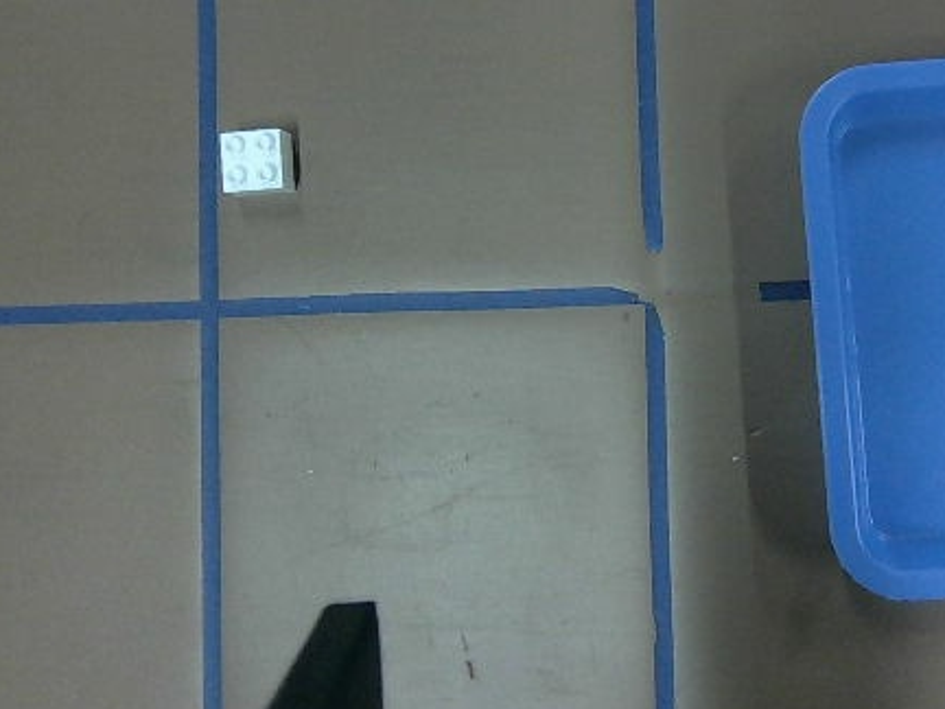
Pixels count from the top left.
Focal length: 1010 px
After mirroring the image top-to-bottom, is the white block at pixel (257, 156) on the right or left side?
Left.
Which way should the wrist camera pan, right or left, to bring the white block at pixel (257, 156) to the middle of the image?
Left.
